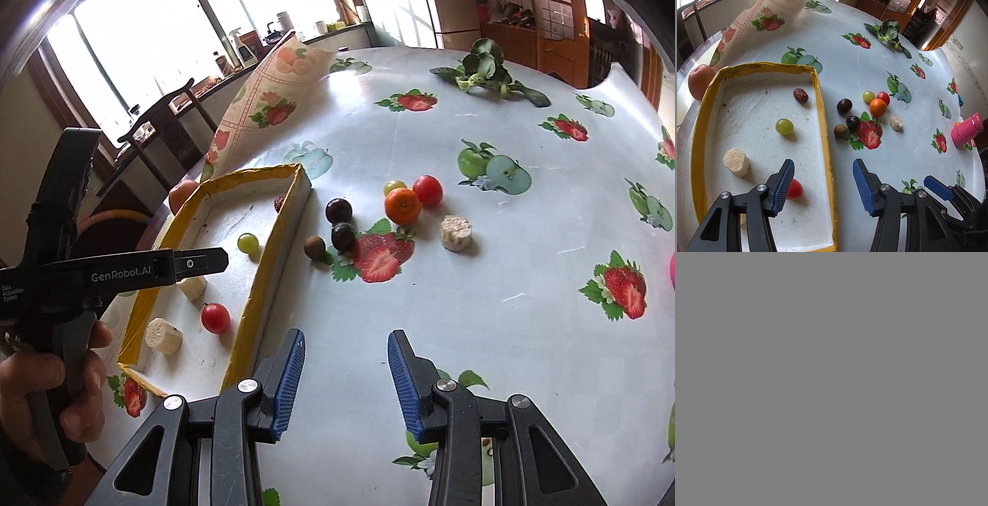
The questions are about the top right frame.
the shallow yellow-rimmed box at (822, 116) / the brown longan at (840, 131) distance (centimetres): 3.9
measured distance the green grape at (868, 96) to the red cherry tomato at (795, 189) (centimetres): 21.0
direct distance pixel (819, 214)–the pale cut chunk at (736, 162) (centimetres): 13.2
